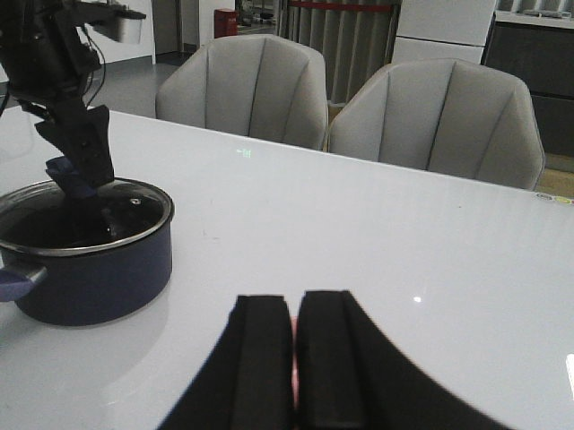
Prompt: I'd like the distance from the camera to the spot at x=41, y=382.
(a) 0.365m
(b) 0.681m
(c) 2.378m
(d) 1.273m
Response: a

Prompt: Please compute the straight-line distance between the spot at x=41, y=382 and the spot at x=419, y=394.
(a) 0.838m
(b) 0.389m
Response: b

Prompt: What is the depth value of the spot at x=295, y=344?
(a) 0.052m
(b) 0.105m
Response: b

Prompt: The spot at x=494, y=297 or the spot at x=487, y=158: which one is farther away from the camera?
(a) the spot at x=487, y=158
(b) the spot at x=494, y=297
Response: a

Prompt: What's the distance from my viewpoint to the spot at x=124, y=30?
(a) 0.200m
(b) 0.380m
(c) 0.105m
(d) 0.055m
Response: b

